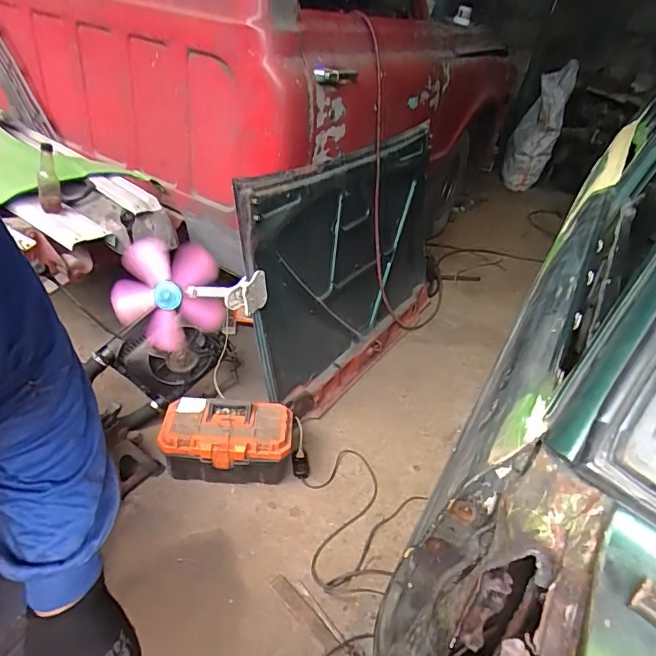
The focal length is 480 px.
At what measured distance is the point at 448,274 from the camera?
2.76m

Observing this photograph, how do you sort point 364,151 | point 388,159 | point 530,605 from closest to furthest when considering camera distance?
point 530,605 < point 364,151 < point 388,159

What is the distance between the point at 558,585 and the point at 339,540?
1161 millimetres

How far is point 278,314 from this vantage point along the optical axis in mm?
1587

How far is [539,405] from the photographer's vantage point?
1.542 ft

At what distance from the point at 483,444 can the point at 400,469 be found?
126.2 cm

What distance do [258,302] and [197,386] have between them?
0.51 metres

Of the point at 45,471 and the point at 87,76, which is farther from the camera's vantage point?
the point at 87,76

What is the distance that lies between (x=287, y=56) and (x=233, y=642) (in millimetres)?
1413

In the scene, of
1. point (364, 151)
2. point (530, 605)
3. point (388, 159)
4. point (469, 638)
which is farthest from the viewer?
point (388, 159)

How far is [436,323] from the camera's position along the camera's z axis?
2369 millimetres

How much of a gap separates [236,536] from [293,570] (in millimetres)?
195

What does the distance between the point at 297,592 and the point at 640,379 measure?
1160 millimetres

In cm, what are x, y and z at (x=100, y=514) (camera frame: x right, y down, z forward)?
(-21.6, 17.7, 45.8)

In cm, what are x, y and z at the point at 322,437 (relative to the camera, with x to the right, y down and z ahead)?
(-1.8, 39.5, 173.7)

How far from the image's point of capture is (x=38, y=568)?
408mm

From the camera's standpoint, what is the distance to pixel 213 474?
152.5 centimetres

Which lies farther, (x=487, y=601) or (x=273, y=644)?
(x=273, y=644)

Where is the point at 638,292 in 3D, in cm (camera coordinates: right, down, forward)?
(28.0, -3.2, 43.3)

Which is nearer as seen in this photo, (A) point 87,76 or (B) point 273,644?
(B) point 273,644

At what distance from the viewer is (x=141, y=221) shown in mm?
1452

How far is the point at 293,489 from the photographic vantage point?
1528 millimetres

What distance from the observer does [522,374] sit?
0.53 m
